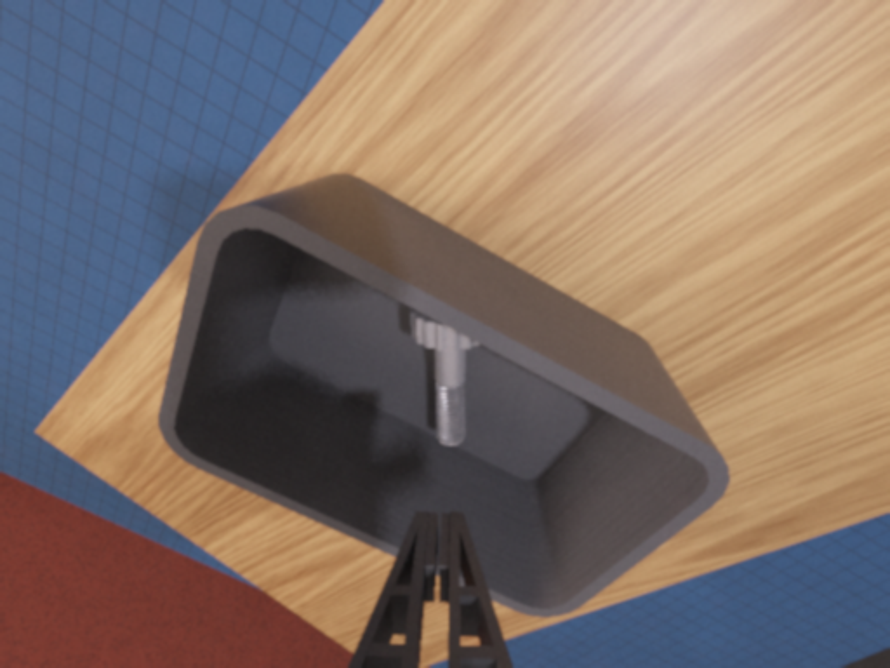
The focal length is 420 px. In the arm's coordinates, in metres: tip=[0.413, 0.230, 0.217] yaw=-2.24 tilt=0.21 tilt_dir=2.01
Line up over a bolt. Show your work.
Bolt: pixel (445, 373)
Going straight down, the gripper lands at: (470, 324)
Offset right in the picture ≈ -0.010 m
Offset up in the picture ≈ -0.014 m
Picture right, in the arm's axes = (cos(yaw), sin(yaw)) = (cos(-2.24), sin(-2.24)) = (-0.620, -0.784)
Picture up, in the arm's axes = (-sin(yaw), cos(yaw)) = (0.784, -0.620)
Move = offset right · picture right + offset up · picture up = -0.010 · (-0.620, -0.784) + (-0.014) · (0.784, -0.620) = (-0.005, 0.017) m
Goal = tip + move = (0.413, 0.230) + (-0.005, 0.017) = (0.408, 0.247) m
Length of the move = √((-0.005)² + 0.017²) = 0.018 m
Lined up to begin with (within 0.02 m)? 0.018 < 0.02, so yes
